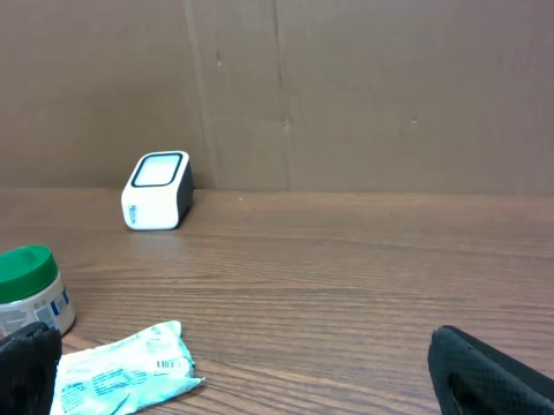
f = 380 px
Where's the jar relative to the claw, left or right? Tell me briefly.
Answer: To grasp the jar, the jaws have to slide left.
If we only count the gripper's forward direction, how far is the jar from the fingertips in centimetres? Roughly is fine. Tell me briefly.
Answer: Measured along the approach axis, the fingertips are short of the jar by 21 cm.
